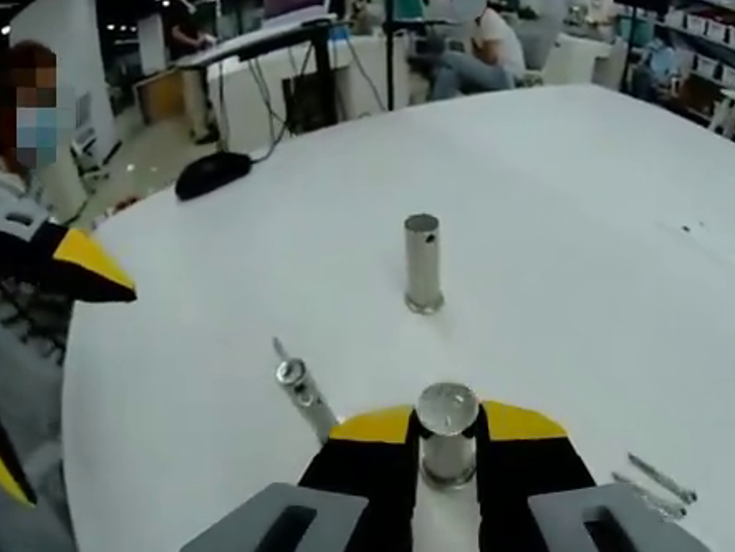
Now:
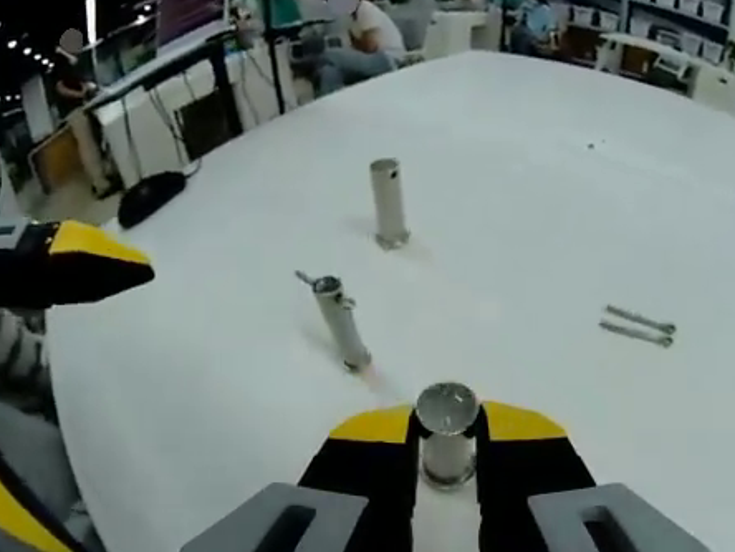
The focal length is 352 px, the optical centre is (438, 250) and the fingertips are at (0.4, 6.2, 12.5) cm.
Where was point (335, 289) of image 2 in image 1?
[299, 378]
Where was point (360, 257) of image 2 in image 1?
[381, 313]
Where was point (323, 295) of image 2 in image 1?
[286, 384]
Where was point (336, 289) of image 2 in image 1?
[300, 379]
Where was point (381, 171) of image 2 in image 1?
[417, 232]
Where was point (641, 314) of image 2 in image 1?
[664, 470]
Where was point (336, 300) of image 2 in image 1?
[297, 393]
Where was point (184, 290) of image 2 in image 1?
[207, 290]
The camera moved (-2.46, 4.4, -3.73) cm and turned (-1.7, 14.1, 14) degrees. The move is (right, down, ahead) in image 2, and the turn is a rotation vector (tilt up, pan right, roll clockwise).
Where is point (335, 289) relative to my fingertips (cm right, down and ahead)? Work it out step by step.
Same point in image 1: (299, 378)
Lens distortion: too large to triangulate
Estimated depth ~ 14.5 cm
Right of the camera ~ -4.4 cm
Down from the camera ~ 1.7 cm
From the fingertips = (right, down, depth) - fingertips = (-4.4, 1.7, 14.5) - (0.4, 6.2, 12.5) = (-4.8, -4.5, 2.0) cm
Would closing now pinch that exact spot? no
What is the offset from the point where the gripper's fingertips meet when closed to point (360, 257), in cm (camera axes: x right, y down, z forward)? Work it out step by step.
Same point in image 1: (381, 313)
Lens distortion: small
Corrected for the turn = (381, 313) rotated by (1.7, -14.1, -14) degrees = (305, 330)
Parallax in y = 330 - 257 = 73 px
Pixels from centre = 330 - 250 = 80 px
Depth = (focal length * move down - pixels from centre * move ahead) / parallax = (352 * 4.4 - 80 * (-3.73)) / 73 = (1548.8 - (-298.4)) / 73 = 1847.2 / 73 = 25.3 cm
Right of the camera ~ -5.8 cm
Down from the camera ~ 0.6 cm
From the fingertips = (right, down, depth) - fingertips = (-5.8, 0.6, 25.3) - (0.4, 6.2, 12.5) = (-6.2, -5.6, 12.8) cm
Would closing now pinch that exact spot? no
